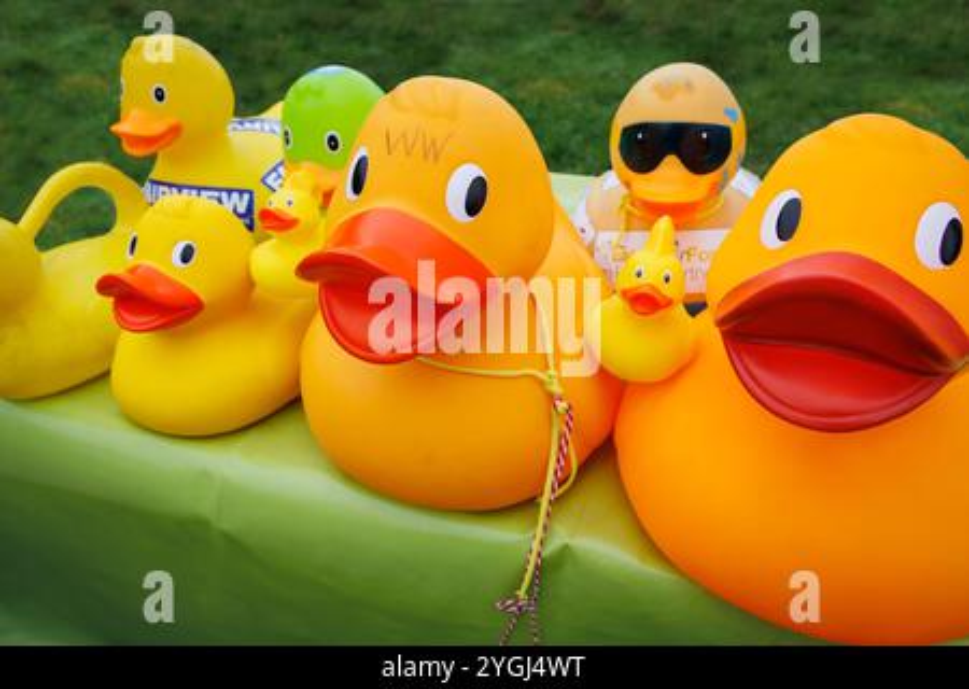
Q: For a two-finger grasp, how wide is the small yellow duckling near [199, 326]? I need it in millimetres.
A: 152 millimetres
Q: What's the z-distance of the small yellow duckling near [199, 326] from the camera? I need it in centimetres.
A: 127.6 centimetres
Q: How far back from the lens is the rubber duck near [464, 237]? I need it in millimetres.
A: 1101 millimetres
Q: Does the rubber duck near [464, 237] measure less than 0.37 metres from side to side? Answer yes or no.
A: yes
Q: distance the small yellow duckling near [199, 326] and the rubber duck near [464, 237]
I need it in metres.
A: 0.275 metres
